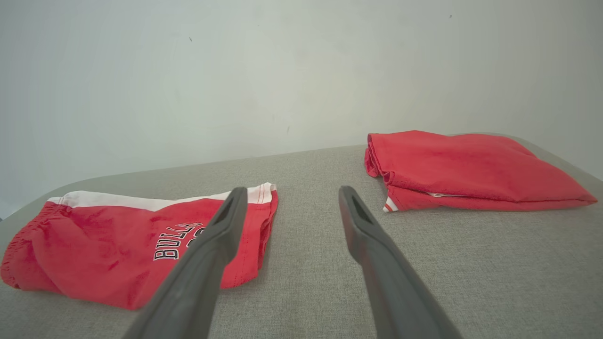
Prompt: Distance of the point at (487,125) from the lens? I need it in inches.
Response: Roughly 20.9 inches.

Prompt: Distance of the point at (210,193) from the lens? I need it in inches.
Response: Roughly 13.1 inches.

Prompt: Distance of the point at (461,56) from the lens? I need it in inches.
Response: Roughly 18.5 inches.

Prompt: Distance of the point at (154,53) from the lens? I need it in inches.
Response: Roughly 20.4 inches.

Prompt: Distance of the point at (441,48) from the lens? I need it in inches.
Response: Roughly 18.3 inches.

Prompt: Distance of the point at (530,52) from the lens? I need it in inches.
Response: Roughly 17.7 inches.

